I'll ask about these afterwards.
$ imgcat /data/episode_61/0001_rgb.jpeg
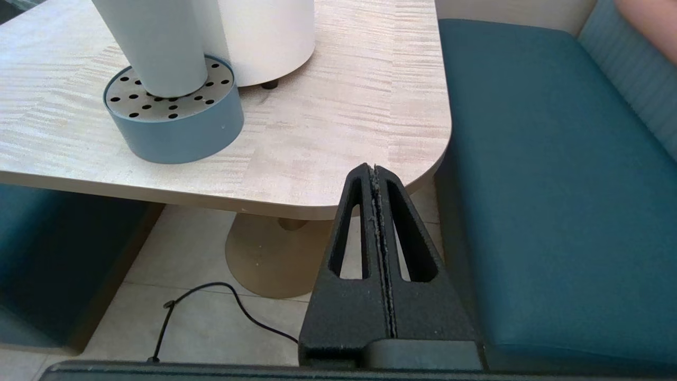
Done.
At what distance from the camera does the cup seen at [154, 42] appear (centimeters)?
About 26.9 cm

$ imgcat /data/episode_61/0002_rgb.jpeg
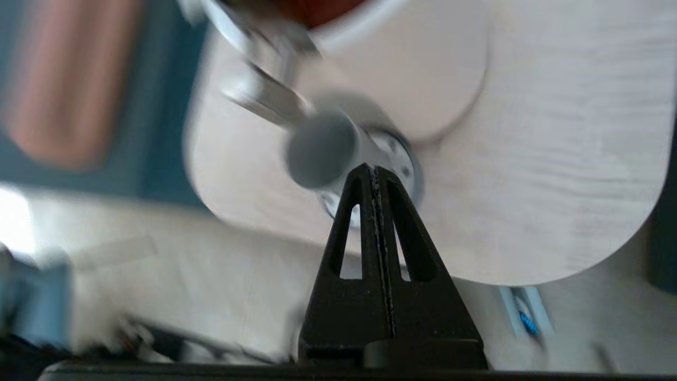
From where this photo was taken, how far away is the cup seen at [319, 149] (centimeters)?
About 33.3 cm

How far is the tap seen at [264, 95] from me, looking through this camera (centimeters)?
About 20.8 cm

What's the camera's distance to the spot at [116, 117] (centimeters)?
About 101.0 cm

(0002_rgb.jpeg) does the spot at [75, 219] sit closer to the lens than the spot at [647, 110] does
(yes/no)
No

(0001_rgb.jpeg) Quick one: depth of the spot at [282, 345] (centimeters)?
About 87.4 cm

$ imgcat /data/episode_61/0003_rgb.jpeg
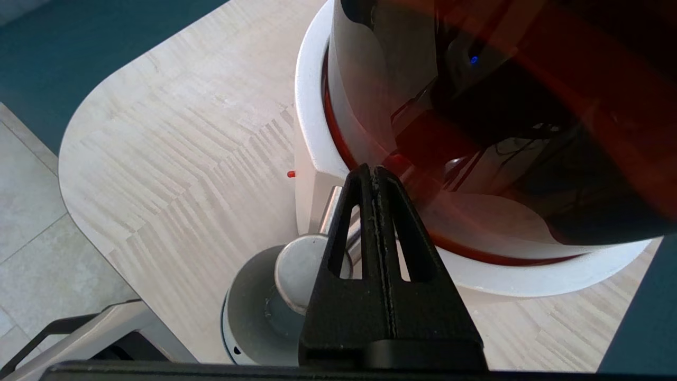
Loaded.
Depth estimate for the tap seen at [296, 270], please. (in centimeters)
About 10.6 cm

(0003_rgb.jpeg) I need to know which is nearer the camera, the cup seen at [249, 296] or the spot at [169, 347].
The cup seen at [249, 296]

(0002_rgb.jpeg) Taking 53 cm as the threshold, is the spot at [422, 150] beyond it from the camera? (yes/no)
No

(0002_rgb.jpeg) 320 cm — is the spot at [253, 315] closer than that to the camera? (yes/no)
Yes

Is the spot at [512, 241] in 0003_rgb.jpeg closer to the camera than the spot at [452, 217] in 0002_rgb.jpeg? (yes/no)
Yes

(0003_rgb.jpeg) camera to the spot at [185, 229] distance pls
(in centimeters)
About 36.8 cm

